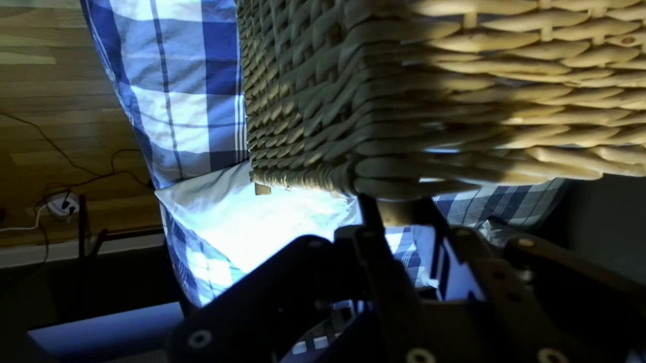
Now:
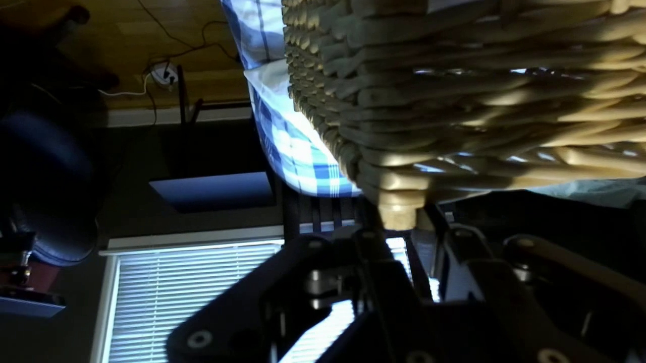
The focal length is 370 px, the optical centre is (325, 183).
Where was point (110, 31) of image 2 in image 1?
[2, 162]
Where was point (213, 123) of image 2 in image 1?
[118, 254]
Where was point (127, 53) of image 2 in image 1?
[19, 184]
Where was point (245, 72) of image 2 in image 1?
[156, 192]
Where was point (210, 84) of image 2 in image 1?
[117, 212]
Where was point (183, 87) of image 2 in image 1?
[85, 217]
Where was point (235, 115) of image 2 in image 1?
[144, 243]
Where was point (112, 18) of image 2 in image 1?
[5, 150]
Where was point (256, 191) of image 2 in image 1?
[164, 326]
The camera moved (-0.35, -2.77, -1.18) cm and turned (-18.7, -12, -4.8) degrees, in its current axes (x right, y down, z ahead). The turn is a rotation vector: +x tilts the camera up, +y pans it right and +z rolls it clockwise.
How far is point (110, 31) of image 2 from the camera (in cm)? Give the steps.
Match in image 1: (2, 162)
Lens distortion: small
Corrected for the turn = (2, 162) rotated by (18.7, 12, 4.8) degrees = (108, 23)
Disparity in y = 23 - 31 = -8 px, too small to triangulate
Depth: about 163.3 cm
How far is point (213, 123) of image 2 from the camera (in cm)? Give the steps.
Match in image 1: (118, 254)
Lens distortion: small
Corrected for the turn = (118, 254) rotated by (18.7, 12, 4.8) degrees = (211, 118)
Disparity in y = 118 - 123 = -5 px, too small to triangulate
Depth: about 207.9 cm
